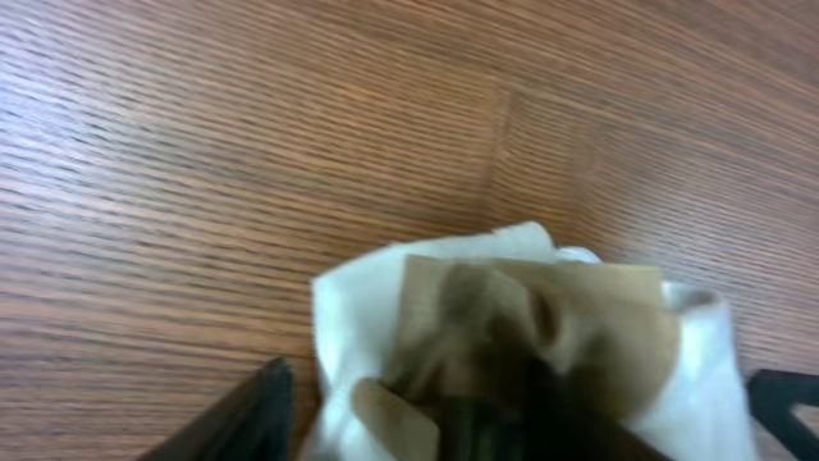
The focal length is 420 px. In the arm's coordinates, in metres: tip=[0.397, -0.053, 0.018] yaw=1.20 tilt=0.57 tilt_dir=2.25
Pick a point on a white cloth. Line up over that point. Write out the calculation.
White cloth: at (360, 296)
Spot straight below the gripper: (387, 358)
Gap right in the picture ≈ -0.006 m
Gap up in the picture ≈ 0.016 m
Picture right, in the arm's axes = (cos(yaw), sin(yaw)) = (cos(1.20), sin(1.20)) = (0.362, 0.932)
Picture up, in the arm's axes = (-sin(yaw), cos(yaw)) = (-0.932, 0.362)
Move = gap right × picture right + gap up × picture up = -0.006 × (0.362, 0.932) + 0.016 × (-0.932, 0.362) = (-0.017, 0.000) m
New position = tip + move = (0.397, -0.053) + (-0.017, 0.000) = (0.380, -0.053) m
Distance to move = √((-0.017)² + 0.000²) = 0.017 m
Already lined up (within 0.02 m)? 0.017 < 0.02, so yes
